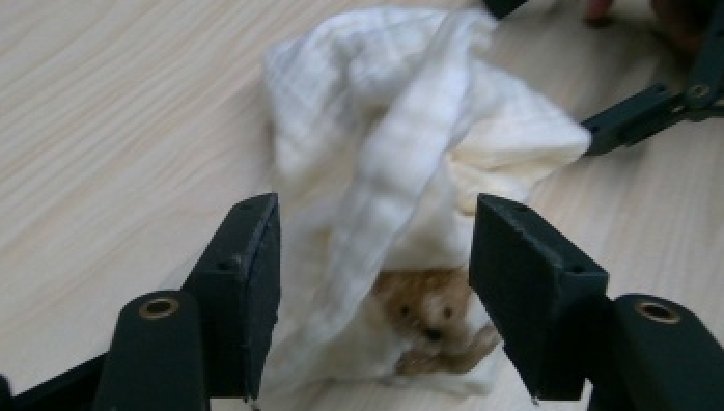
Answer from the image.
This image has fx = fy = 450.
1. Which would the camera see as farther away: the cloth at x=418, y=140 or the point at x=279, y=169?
the point at x=279, y=169
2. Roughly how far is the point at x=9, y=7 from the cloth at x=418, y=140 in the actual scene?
approximately 9in
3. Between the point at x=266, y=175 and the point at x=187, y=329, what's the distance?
approximately 5in
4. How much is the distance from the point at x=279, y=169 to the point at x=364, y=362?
approximately 3in
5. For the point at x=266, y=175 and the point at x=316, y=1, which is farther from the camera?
the point at x=316, y=1
